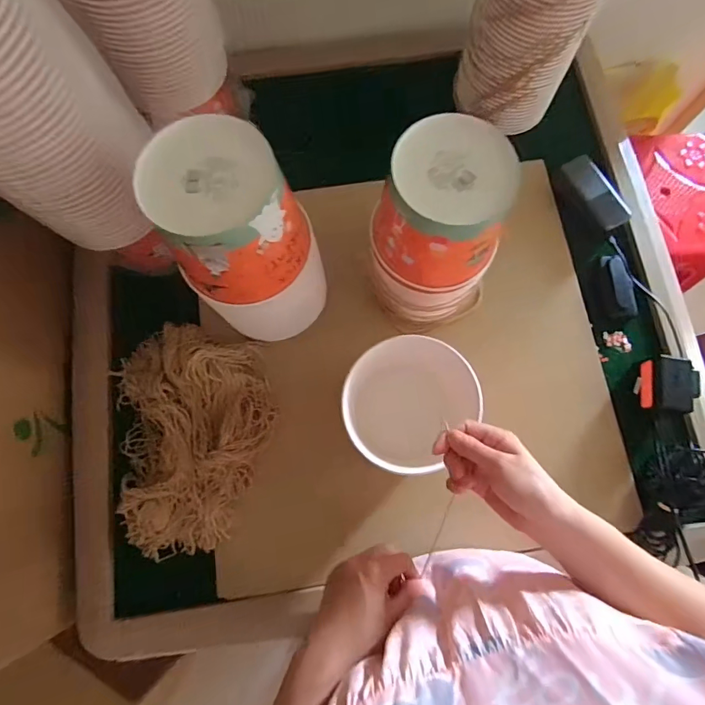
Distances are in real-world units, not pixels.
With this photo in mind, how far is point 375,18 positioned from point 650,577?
933 mm

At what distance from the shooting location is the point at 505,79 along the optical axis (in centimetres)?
64.5

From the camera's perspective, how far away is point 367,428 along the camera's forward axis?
0.601 m

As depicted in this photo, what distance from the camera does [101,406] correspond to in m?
0.651

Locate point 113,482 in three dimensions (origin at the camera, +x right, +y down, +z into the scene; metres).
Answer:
(-0.329, 0.180, 0.628)

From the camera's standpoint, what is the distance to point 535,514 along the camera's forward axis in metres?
0.367

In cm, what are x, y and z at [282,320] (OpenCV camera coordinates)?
(-9.9, -4.6, 63.1)

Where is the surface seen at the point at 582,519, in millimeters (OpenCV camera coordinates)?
(189, 137, 356)

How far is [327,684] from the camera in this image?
14.00 inches

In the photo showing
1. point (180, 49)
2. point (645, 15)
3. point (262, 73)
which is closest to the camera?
point (180, 49)

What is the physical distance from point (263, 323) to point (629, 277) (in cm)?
56.2

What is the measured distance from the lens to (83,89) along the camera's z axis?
0.417 metres

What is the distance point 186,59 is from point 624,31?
1.040m

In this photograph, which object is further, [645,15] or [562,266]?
[645,15]

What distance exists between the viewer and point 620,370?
653mm

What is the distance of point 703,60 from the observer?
3.152 feet

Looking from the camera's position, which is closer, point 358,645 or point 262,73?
point 358,645

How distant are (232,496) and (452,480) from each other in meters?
0.332

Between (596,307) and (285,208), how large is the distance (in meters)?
0.512

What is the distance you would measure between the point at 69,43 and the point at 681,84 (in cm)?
126.8

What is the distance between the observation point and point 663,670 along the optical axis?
10.44 inches

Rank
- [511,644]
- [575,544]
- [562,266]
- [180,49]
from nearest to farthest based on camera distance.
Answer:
[511,644], [575,544], [180,49], [562,266]

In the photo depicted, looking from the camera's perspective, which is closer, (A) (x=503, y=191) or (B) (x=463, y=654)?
(B) (x=463, y=654)
